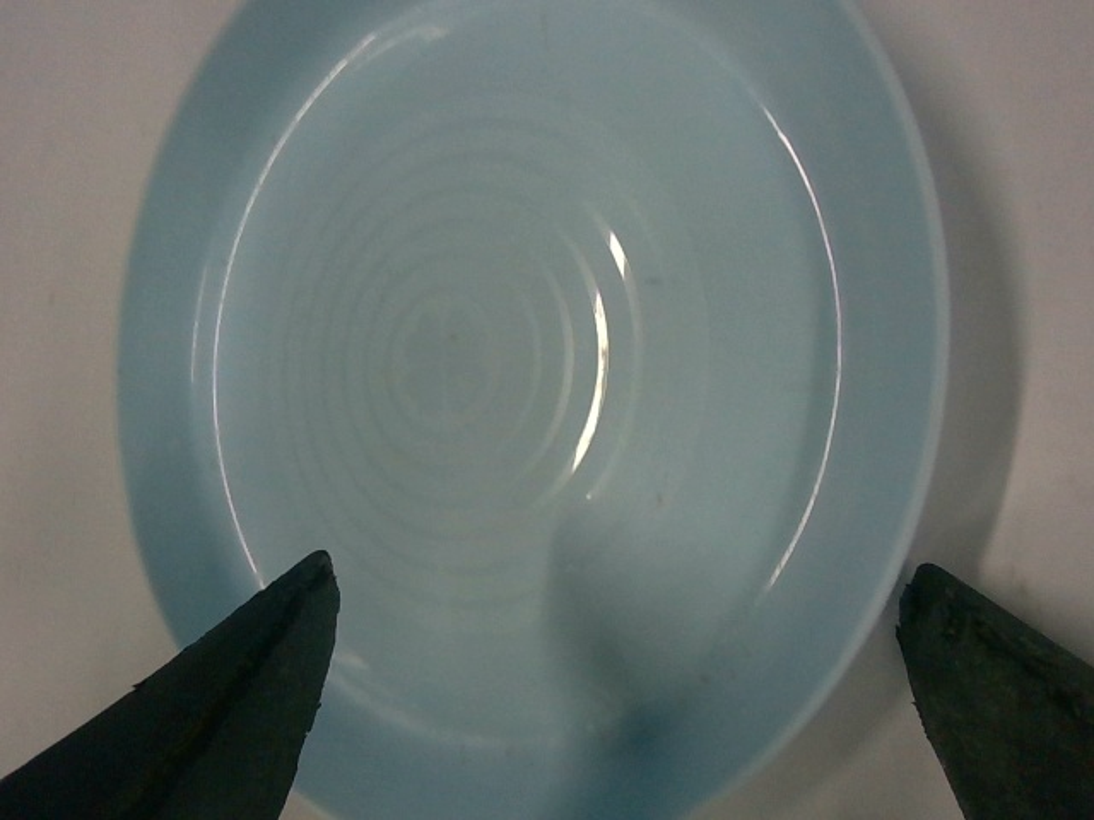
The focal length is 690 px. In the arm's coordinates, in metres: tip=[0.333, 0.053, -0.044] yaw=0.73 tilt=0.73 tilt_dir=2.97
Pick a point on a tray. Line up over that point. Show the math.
Tray: at (515, 342)
Spot straight below the gripper: (657, 563)
Offset right in the image ≈ -0.030 m
Offset up in the image ≈ 0.039 m
Image right, in the arm's axes = (cos(yaw), sin(yaw)) = (cos(0.73), sin(0.73)) = (0.745, 0.667)
Image up, in the arm's axes = (-sin(yaw), cos(yaw)) = (-0.667, 0.745)
Move = offset right × image right + offset up × image up = -0.030 × (0.745, 0.667) + 0.039 × (-0.667, 0.745) = (-0.048, 0.009) m
Goal = tip + move = (0.333, 0.053) + (-0.048, 0.009) = (0.285, 0.062) m
Distance to move = √((-0.048)² + 0.009²) = 0.049 m
Already lined up (within 0.02 m)? 0.049 ≥ 0.02, so no
